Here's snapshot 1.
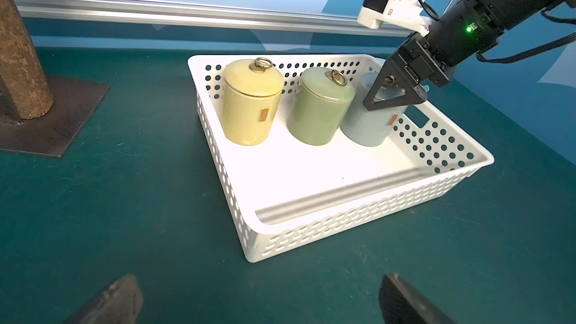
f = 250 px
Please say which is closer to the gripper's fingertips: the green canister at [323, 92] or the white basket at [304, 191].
white basket
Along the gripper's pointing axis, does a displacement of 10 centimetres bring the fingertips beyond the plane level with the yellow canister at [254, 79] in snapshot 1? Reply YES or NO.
NO
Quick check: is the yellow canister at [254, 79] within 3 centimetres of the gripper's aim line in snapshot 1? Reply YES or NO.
YES
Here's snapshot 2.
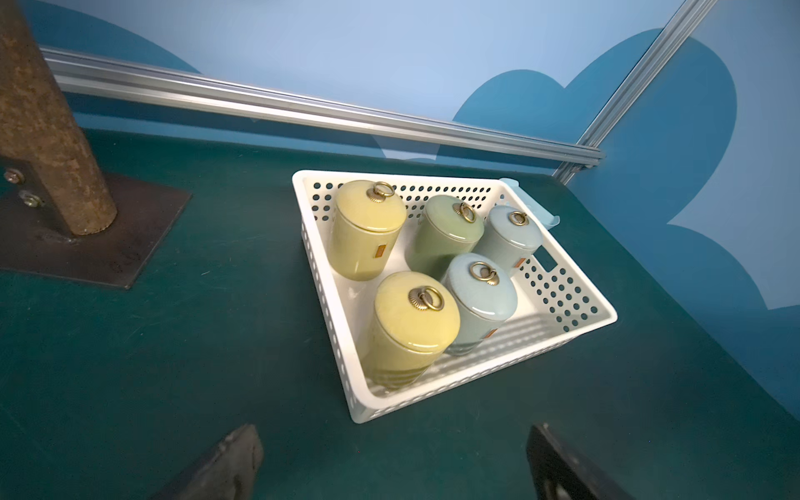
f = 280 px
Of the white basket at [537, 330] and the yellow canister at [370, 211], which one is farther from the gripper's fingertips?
white basket
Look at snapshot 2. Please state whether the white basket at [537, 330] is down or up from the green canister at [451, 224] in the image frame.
down
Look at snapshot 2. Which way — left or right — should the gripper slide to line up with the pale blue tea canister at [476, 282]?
right
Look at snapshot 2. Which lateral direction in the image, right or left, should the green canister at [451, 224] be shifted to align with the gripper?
left
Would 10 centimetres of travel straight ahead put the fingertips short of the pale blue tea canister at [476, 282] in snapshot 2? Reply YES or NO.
YES
